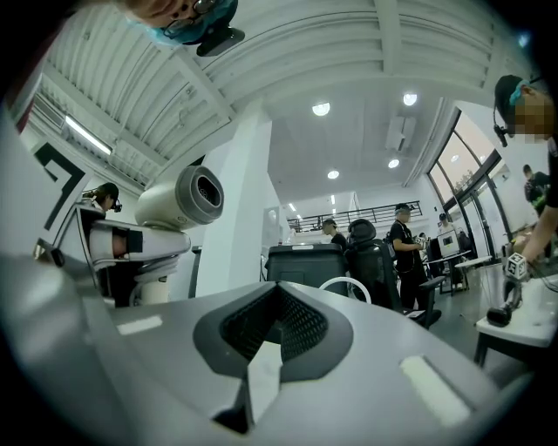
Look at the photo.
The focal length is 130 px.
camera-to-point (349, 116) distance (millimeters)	3648
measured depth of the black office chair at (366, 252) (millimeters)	754
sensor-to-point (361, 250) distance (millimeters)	806
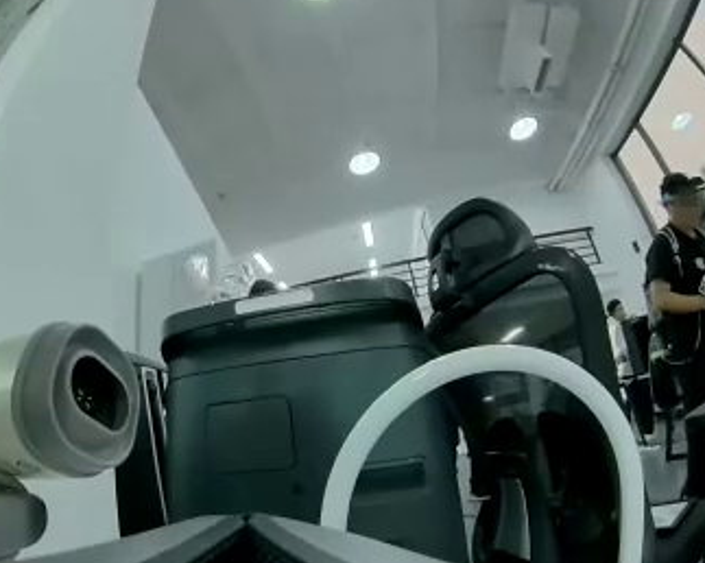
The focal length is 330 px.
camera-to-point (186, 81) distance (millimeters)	4305
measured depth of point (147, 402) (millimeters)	770
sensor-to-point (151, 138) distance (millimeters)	2416
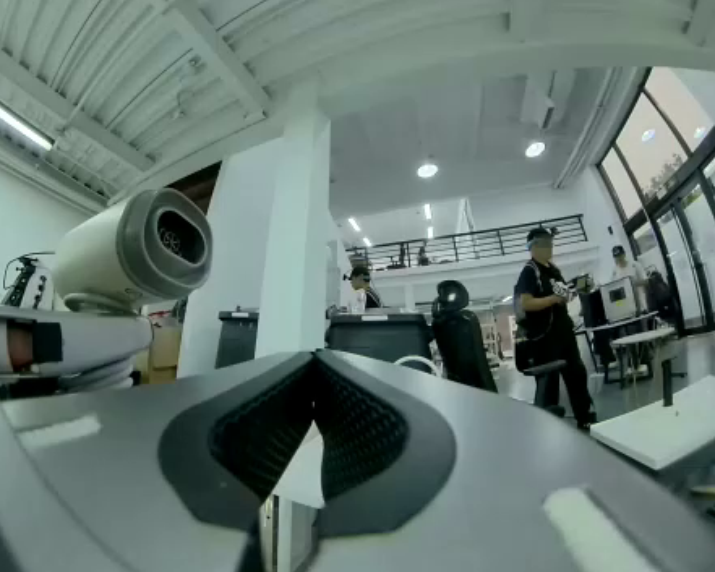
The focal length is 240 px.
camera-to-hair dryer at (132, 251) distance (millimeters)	100
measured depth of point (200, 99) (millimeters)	1374
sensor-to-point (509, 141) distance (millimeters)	5149
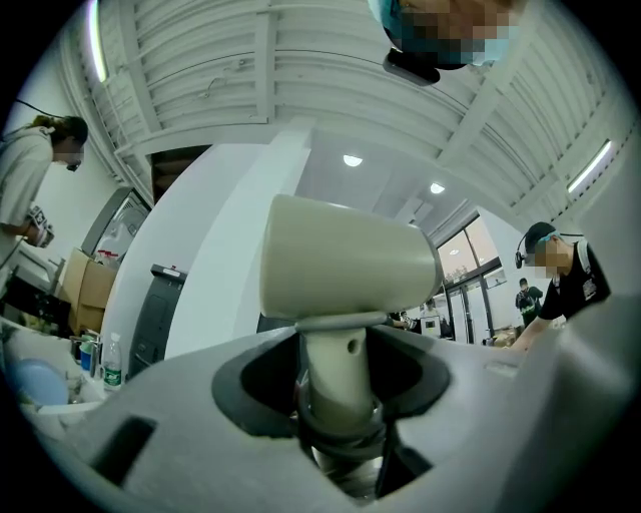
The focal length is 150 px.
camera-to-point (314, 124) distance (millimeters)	1118
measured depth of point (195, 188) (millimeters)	984
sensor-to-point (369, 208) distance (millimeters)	5858
